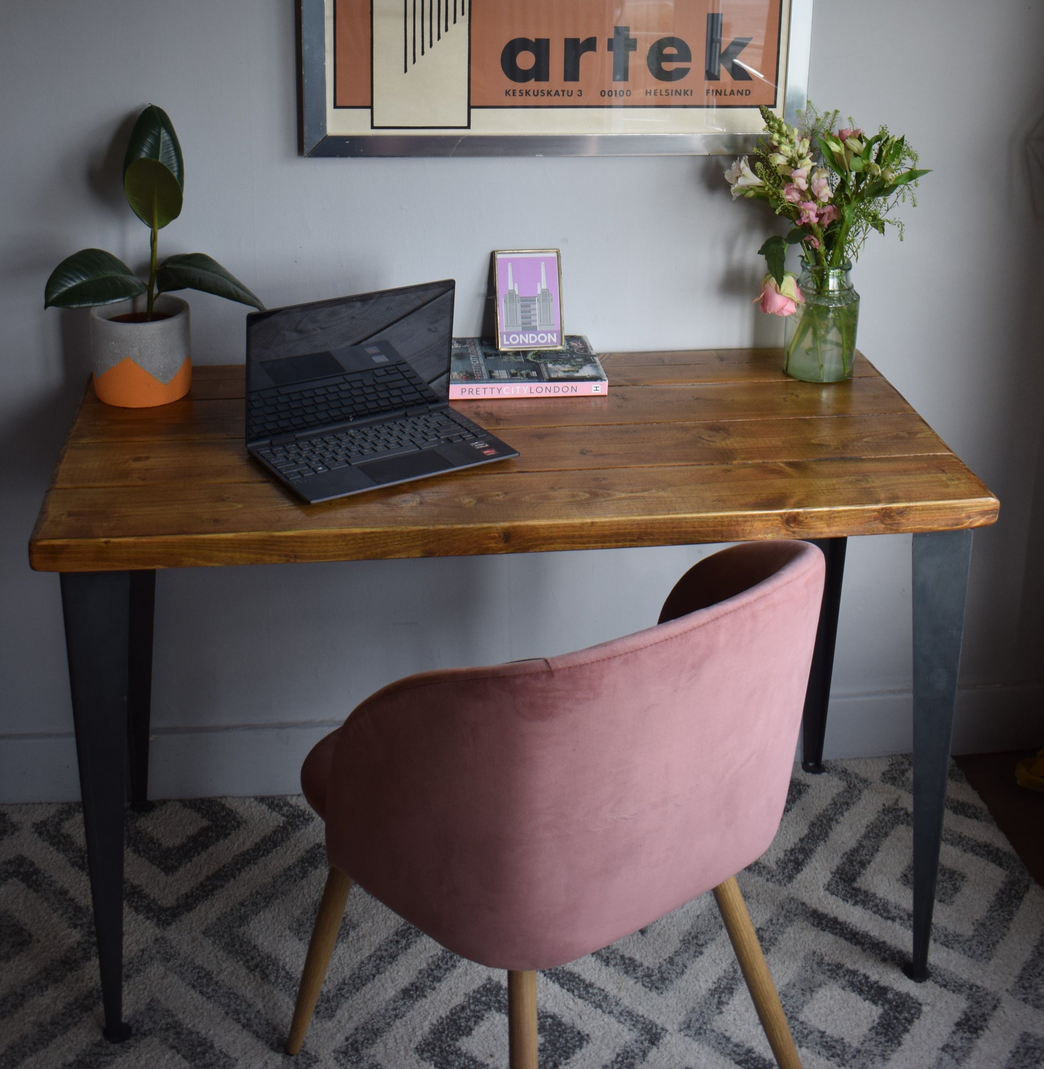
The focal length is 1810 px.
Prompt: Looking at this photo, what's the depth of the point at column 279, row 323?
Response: 2.31 meters

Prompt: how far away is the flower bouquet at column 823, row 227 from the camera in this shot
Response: 2.52 meters

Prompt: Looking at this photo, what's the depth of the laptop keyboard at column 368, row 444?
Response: 2.35 meters

